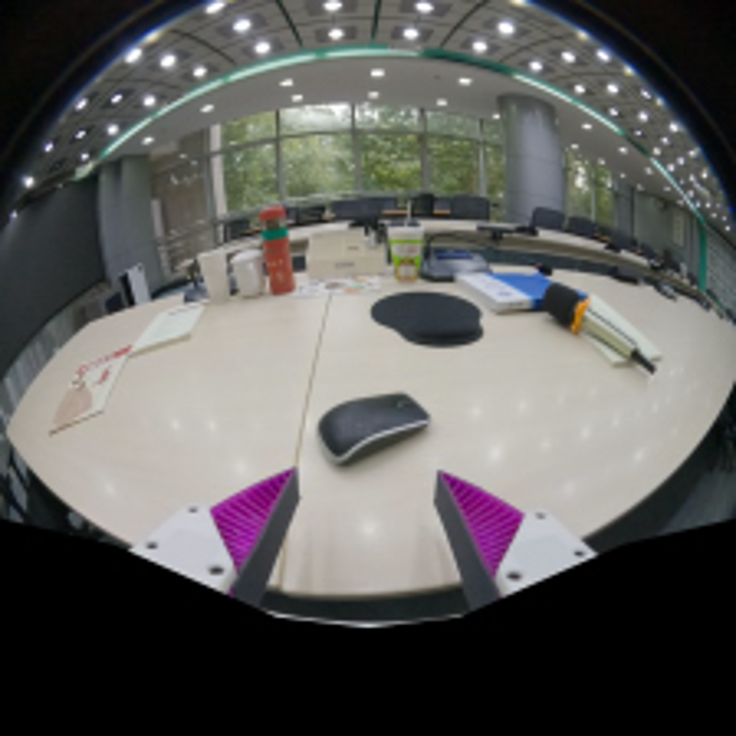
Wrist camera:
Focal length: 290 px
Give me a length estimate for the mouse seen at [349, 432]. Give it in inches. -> 3.9
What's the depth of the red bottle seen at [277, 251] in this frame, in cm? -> 62.6
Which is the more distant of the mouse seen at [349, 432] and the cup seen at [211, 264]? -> cup
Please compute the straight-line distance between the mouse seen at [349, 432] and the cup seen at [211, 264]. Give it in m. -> 0.612
